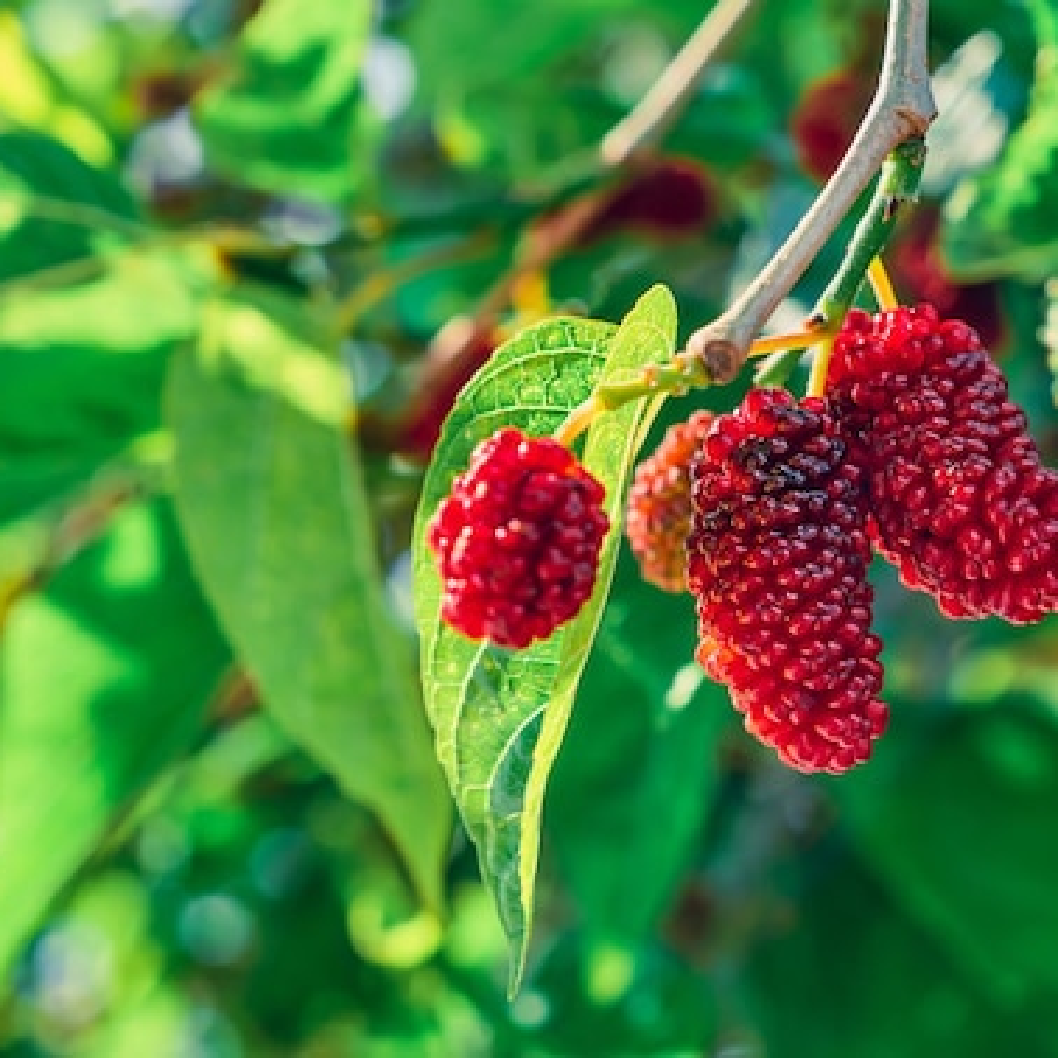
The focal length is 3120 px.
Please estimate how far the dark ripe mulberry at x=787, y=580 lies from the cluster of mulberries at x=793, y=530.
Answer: It comes to 0.3cm.
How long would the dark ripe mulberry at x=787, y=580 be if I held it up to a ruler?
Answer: Roughly 2.5cm at its longest.
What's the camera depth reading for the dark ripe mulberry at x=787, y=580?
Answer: Close to 20.2cm.
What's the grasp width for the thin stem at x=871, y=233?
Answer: It's about 0.2cm across.
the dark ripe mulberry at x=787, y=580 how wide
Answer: About 1.1cm.
